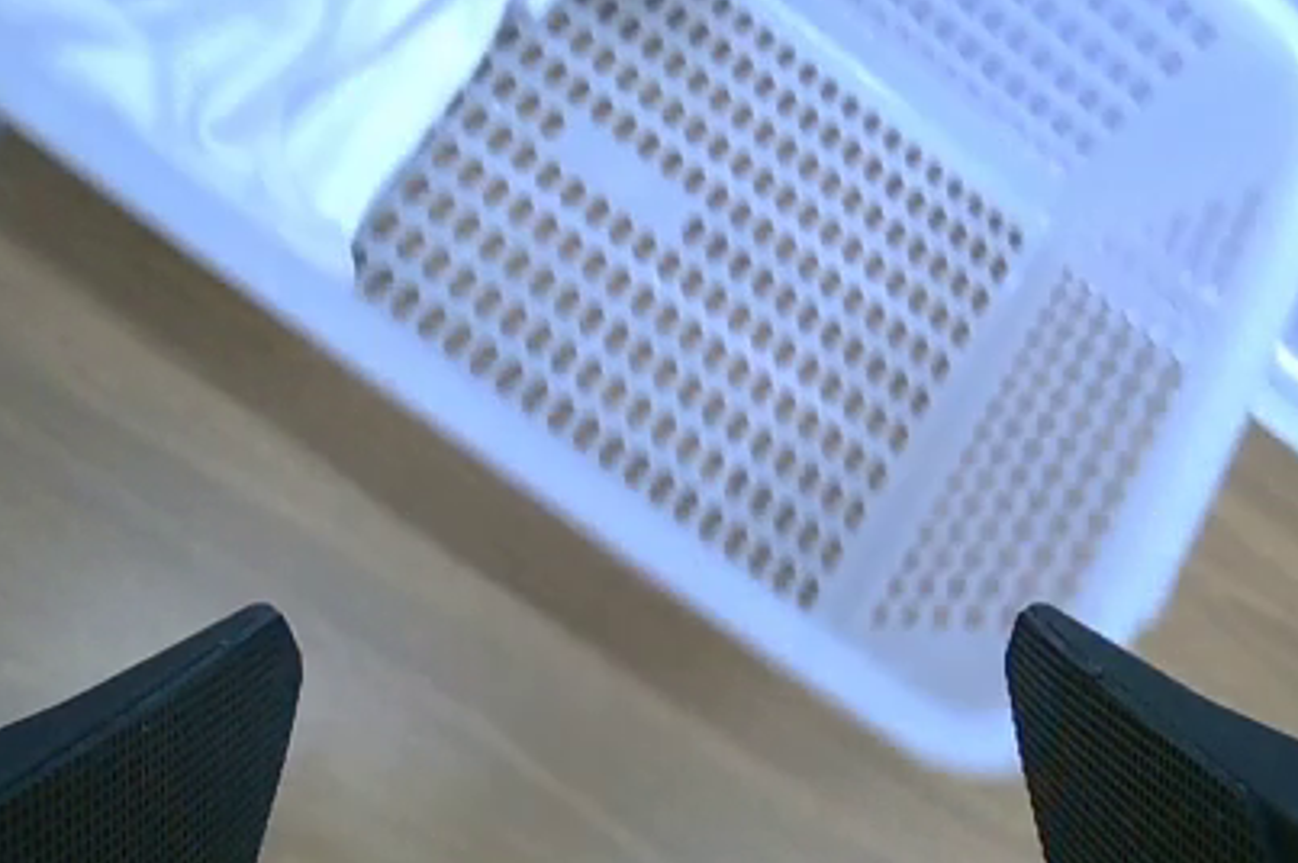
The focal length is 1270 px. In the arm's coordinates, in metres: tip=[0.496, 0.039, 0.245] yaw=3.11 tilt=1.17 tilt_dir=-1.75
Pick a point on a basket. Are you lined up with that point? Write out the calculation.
Basket: pixel (864, 272)
Spot straight below the gripper: (414, 752)
Error right in the picture ≈ 0.141 m
Error up in the picture ≈ 0.163 m
Picture right, in the arm's axes = (cos(yaw), sin(yaw)) = (cos(3.11), sin(3.11)) = (-1.000, 0.032)
Picture up, in the arm's axes = (-sin(yaw), cos(yaw)) = (-0.032, -1.000)
Move = error right × picture right + error up × picture up = 0.141 × (-1.000, 0.032) + 0.163 × (-0.032, -1.000) = (-0.146, -0.158) m
Target = tip + move = (0.496, 0.039) + (-0.146, -0.158) = (0.350, -0.119) m
Length of the move = √((-0.146)² + (-0.158)²) = 0.215 m
Lined up (within 0.02 m)? 0.215 ≥ 0.02, so no
